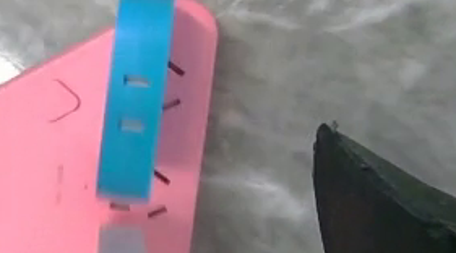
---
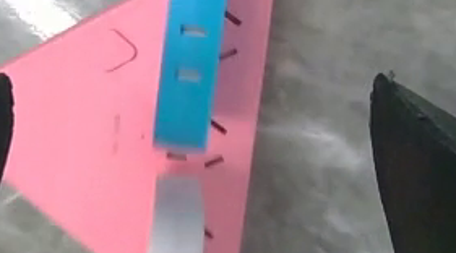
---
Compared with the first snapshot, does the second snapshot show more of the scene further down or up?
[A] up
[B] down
[B]
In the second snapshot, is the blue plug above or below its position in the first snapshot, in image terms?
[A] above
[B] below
[A]
